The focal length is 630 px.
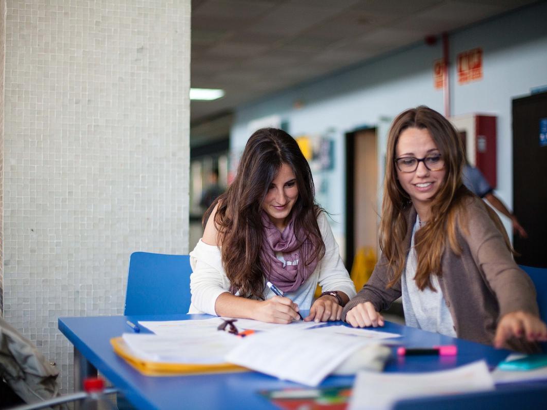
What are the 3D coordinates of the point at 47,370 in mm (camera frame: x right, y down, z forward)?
(-517, 378, 1445)

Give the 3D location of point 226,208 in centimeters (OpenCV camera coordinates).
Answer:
(-15, 1, 209)

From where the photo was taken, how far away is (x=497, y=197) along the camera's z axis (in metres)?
5.33

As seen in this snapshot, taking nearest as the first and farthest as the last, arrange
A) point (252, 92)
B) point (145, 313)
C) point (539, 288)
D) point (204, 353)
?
point (204, 353) → point (539, 288) → point (145, 313) → point (252, 92)

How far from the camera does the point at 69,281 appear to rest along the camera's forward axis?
8.44 ft

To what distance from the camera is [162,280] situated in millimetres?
2203

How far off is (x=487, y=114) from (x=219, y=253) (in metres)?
4.50

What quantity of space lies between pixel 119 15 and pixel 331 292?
5.06 ft

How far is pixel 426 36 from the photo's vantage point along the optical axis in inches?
251

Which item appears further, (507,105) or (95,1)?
(507,105)

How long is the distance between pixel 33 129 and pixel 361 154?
5962 millimetres

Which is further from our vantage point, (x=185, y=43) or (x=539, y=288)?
(x=185, y=43)

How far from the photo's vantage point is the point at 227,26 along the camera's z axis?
20.0 feet

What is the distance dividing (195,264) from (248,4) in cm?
377

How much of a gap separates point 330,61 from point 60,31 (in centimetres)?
539

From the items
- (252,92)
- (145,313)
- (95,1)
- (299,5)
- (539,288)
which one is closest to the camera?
(539,288)

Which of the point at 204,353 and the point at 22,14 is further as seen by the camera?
the point at 22,14

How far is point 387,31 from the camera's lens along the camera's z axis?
6176mm

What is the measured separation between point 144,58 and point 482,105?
161 inches

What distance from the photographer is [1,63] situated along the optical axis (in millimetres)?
2533

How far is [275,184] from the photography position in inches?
80.4

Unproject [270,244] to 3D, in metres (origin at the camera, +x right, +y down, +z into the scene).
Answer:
(-0.01, 0.13, 2.04)

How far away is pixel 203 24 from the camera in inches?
238
